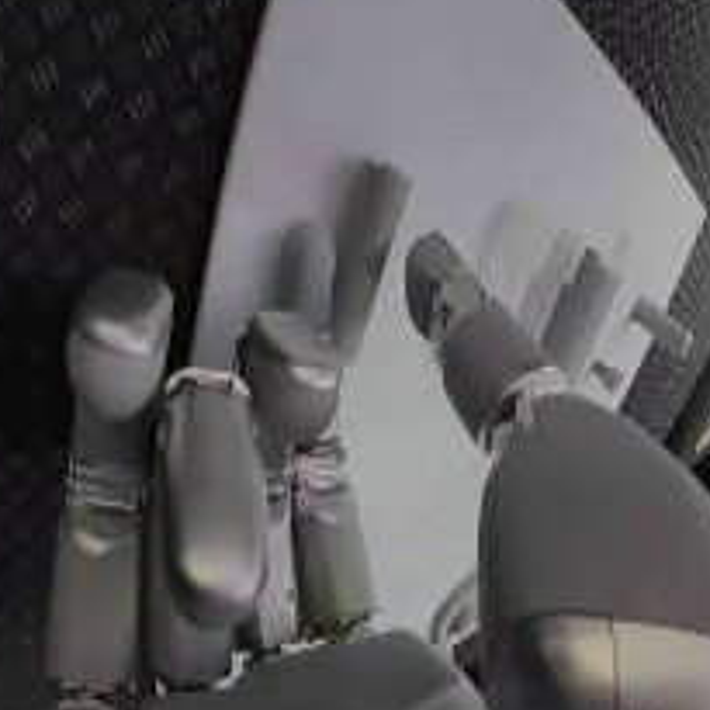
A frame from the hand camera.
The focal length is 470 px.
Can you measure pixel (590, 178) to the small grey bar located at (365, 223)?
13.8 cm

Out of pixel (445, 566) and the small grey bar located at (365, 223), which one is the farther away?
pixel (445, 566)

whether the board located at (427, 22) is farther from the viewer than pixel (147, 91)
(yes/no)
yes

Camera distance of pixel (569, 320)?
19.5 cm

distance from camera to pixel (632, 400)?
40.6 cm

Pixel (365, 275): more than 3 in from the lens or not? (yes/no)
yes

